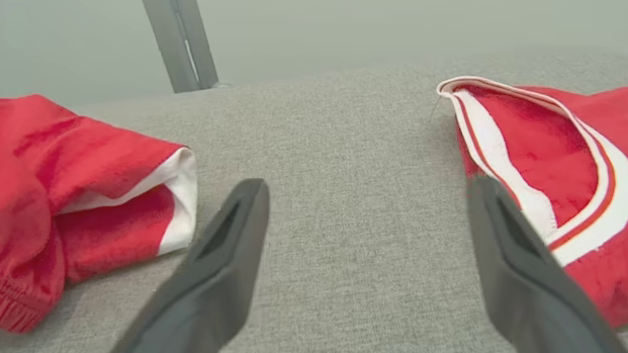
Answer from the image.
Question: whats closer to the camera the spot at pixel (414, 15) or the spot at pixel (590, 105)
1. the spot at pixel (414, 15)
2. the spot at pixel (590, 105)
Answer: 2.

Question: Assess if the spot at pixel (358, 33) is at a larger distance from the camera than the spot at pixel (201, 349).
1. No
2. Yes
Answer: 2.

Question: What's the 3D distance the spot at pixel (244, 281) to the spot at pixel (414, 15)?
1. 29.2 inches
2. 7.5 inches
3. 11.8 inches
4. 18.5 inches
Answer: 1.

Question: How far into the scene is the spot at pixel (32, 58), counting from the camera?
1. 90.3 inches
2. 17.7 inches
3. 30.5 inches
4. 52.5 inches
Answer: 3.

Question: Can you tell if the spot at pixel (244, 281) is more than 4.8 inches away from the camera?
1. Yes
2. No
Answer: 2.

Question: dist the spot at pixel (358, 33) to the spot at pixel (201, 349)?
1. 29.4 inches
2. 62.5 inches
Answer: 1.

